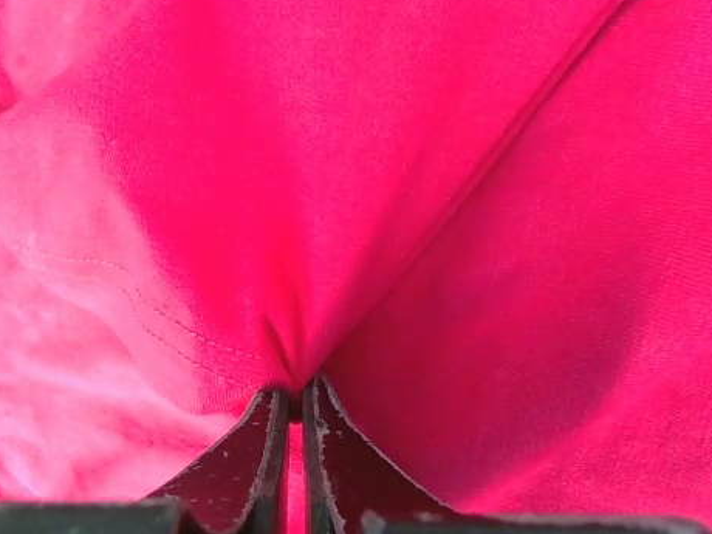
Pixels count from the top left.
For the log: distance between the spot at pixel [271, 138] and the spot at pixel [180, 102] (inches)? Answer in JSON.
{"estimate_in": 0.8}
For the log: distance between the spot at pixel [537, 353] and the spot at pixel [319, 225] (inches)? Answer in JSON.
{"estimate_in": 1.9}
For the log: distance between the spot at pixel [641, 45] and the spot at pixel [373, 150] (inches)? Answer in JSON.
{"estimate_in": 1.9}
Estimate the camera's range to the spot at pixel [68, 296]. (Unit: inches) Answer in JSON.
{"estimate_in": 6.0}
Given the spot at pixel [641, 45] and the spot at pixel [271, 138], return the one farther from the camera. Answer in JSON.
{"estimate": "spot at pixel [271, 138]"}
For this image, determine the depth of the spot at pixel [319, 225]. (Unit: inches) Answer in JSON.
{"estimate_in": 4.9}
